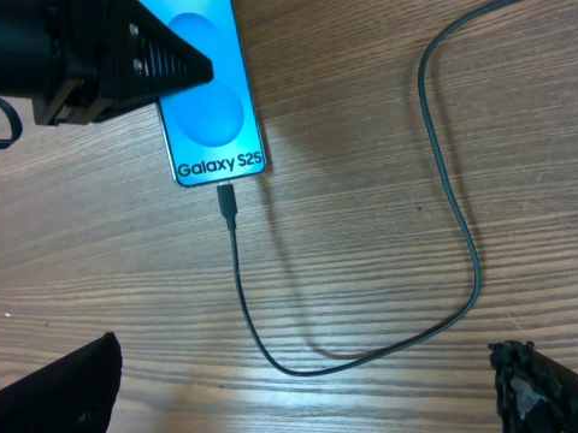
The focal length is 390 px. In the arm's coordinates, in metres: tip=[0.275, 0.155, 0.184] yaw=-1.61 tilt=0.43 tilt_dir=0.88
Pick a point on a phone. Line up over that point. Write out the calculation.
Phone: pixel (211, 108)
Where the gripper would land: (405, 220)
Error right in the picture: about -0.145 m
Error up in the picture: about 0.079 m
Picture right, in the arm's axes = (cos(yaw), sin(yaw)) = (cos(-1.61), sin(-1.61)) = (-0.039, -0.999)
Picture up, in the arm's axes = (-sin(yaw), cos(yaw)) = (0.999, -0.039)
Move = error right * picture right + error up * picture up = -0.145 * (-0.039, -0.999) + 0.079 * (0.999, -0.039) = (0.085, 0.142) m
Goal = tip + move = (0.275, 0.155) + (0.085, 0.142) = (0.360, 0.297) m
Distance to move = sqrt(0.085^2 + 0.142^2) = 0.165 m
Lined up to begin with (within 0.02 m)? 0.165 >= 0.02, so no
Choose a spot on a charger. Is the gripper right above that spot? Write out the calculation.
Charger: pixel (228, 207)
Where the gripper would land: (405, 220)
Error right in the picture: about -0.140 m
Error up in the picture: about 0.003 m
Picture right, in the arm's axes = (cos(yaw), sin(yaw)) = (cos(-1.61), sin(-1.61)) = (-0.039, -0.999)
Picture up, in the arm's axes = (-sin(yaw), cos(yaw)) = (0.999, -0.039)
Move = error right * picture right + error up * picture up = -0.140 * (-0.039, -0.999) + 0.003 * (0.999, -0.039) = (0.008, 0.140) m
Goal = tip + move = (0.275, 0.155) + (0.008, 0.140) = (0.283, 0.295) m
Distance to move = sqrt(0.008^2 + 0.140^2) = 0.140 m
Lined up (within 0.02 m)? 0.140 >= 0.02, so no
